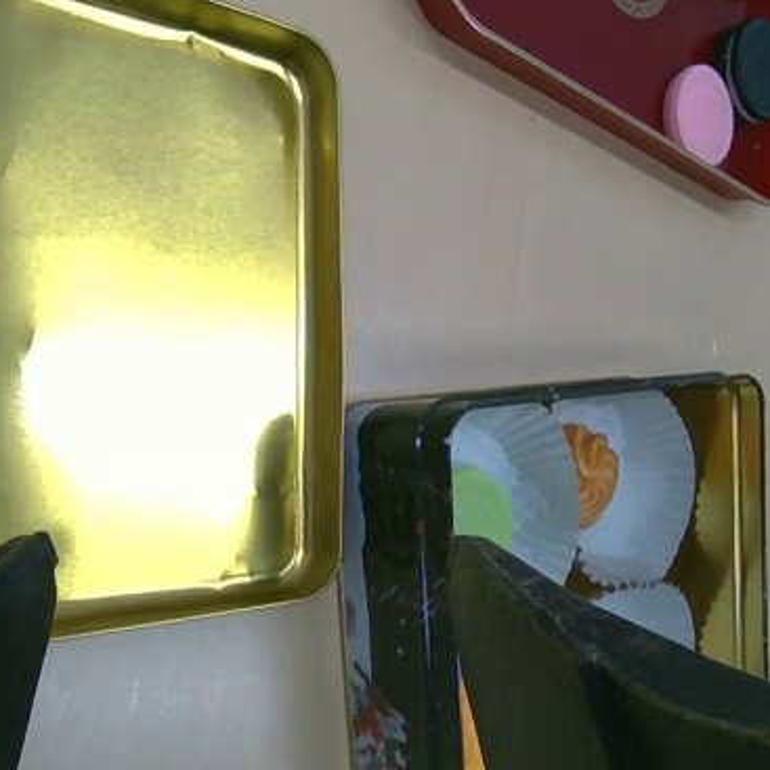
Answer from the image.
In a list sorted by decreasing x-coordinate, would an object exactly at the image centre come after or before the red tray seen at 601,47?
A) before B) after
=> B
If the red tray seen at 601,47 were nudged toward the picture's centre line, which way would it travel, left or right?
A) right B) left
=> B
